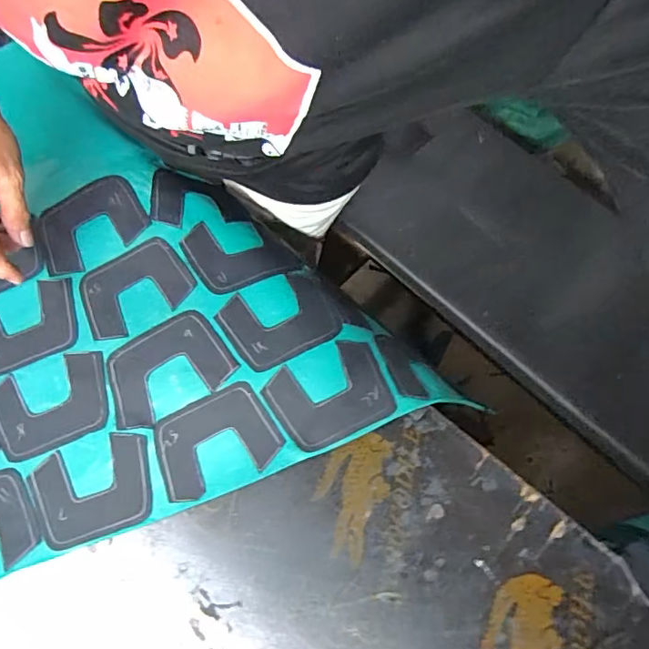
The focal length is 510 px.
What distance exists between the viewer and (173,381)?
448 mm

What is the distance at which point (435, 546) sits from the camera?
0.428m

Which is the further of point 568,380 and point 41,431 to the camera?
point 568,380

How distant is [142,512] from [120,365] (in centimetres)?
12.8

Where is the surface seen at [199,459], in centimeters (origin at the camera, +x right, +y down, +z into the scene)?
(-10.7, 11.5, 43.0)

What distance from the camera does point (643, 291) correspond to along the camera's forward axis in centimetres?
67.6

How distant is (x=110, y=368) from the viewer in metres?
0.450

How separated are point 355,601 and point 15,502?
0.292 meters

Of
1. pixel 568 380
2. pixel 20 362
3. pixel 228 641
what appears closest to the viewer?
pixel 228 641

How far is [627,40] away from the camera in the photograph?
6.17 inches

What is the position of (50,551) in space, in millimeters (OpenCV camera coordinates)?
(-226, 187, 406)

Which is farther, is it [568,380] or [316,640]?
[568,380]

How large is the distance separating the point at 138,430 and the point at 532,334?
534mm

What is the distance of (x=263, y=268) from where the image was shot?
19.96 inches

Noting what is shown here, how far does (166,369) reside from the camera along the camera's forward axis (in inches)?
17.74

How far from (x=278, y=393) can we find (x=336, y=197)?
0.280 metres

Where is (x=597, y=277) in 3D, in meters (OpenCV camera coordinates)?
(0.355, -0.062, 0.711)

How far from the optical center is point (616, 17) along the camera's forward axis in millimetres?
153

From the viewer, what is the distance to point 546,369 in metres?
0.713

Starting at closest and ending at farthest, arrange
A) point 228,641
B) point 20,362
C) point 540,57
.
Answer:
point 540,57, point 228,641, point 20,362

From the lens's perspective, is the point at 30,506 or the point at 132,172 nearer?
the point at 30,506

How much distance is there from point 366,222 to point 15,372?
51.6 centimetres

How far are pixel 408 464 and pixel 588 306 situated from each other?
0.404 m
